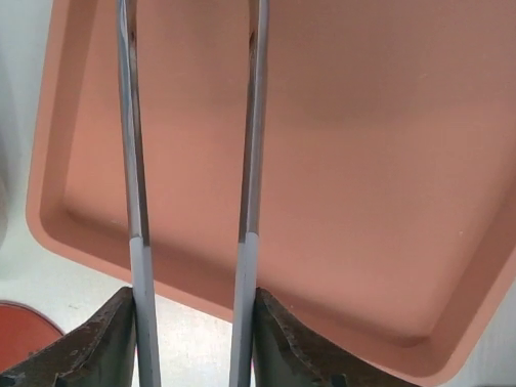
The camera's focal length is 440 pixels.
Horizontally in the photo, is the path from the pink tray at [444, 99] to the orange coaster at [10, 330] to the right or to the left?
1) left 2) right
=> 1
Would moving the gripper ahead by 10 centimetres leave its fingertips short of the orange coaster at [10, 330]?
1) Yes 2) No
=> 2
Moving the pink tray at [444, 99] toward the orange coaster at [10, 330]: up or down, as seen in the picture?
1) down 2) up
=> 1
